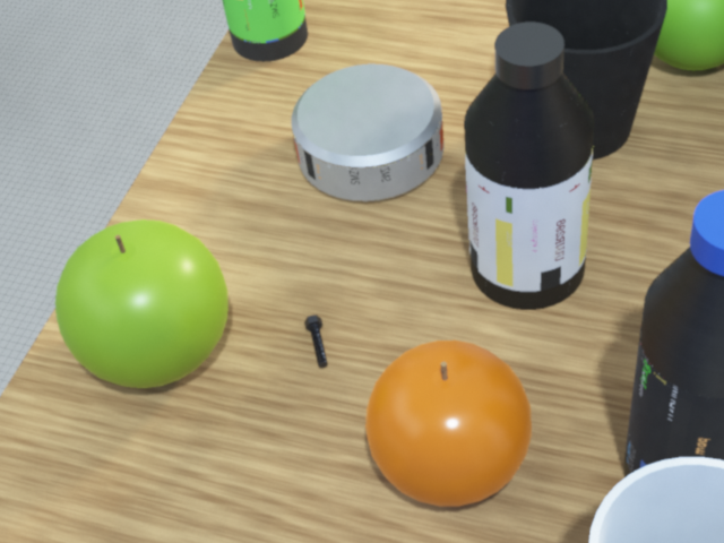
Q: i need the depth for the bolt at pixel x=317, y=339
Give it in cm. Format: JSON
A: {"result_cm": 59.7}
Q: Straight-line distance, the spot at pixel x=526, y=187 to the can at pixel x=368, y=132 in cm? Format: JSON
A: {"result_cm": 13.9}
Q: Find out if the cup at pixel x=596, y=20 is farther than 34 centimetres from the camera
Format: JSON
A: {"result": true}
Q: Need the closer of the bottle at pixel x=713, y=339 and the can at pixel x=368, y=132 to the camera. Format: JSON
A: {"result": "bottle"}
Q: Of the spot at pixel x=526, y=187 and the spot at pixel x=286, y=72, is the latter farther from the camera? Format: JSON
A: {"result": true}
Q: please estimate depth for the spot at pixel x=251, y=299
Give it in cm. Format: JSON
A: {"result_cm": 62.7}
